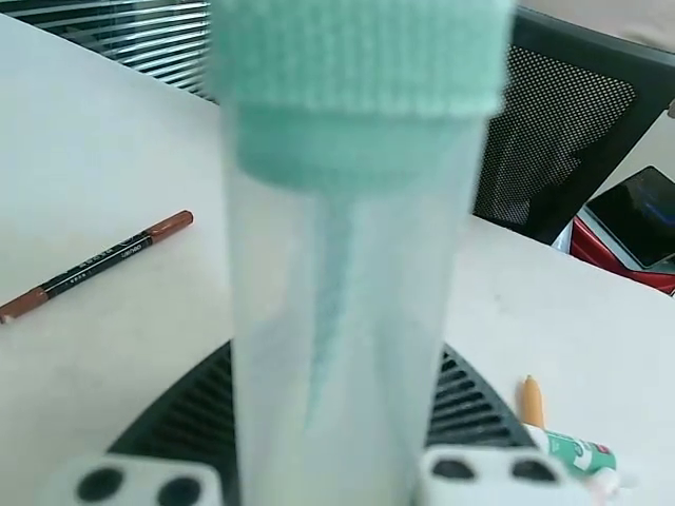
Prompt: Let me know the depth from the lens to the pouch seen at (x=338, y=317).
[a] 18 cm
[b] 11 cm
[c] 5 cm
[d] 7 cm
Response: [d] 7 cm

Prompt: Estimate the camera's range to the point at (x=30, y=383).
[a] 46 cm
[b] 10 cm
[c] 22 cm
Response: [c] 22 cm

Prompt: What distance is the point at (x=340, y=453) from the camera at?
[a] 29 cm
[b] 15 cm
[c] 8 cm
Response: [c] 8 cm

